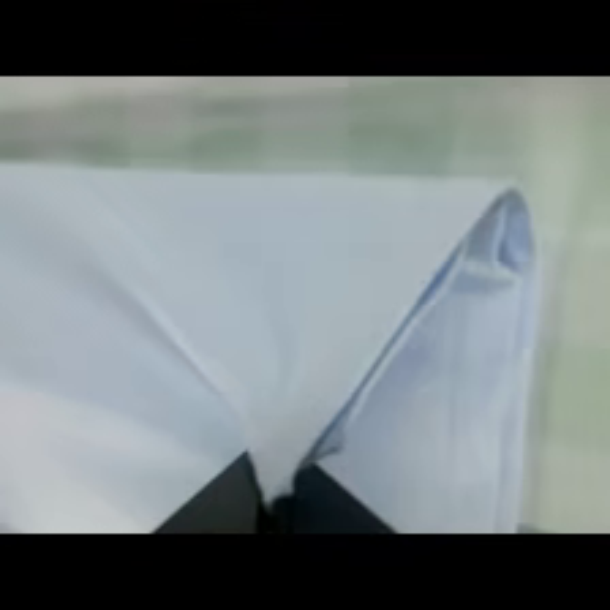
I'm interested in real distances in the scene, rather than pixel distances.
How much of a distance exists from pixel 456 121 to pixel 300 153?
2.58 inches

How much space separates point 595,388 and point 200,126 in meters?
0.196

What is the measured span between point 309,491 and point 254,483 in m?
0.015

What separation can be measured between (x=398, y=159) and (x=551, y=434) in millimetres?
119

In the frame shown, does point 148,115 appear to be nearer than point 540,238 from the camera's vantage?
No

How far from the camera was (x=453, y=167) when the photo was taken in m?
0.226

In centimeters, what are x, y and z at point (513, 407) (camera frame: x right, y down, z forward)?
(9.7, 2.7, 24.4)

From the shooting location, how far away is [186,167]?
0.975 ft

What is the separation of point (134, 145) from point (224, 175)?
5.7 centimetres

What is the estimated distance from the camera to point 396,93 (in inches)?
9.03

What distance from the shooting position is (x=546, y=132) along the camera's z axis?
0.205 meters

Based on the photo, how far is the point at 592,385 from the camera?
0.222m

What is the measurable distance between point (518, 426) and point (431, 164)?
0.106 metres

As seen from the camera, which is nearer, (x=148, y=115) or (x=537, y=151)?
(x=537, y=151)

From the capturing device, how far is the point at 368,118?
23.8cm

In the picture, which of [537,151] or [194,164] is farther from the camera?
[194,164]

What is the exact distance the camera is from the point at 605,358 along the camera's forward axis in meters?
0.217

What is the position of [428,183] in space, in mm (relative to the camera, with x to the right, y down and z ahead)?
(63, -60, 241)

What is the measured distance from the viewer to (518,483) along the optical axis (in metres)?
0.252

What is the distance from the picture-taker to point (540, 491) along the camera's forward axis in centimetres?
24.9

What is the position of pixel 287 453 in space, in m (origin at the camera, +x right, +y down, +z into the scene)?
(0.007, 0.034, 0.185)
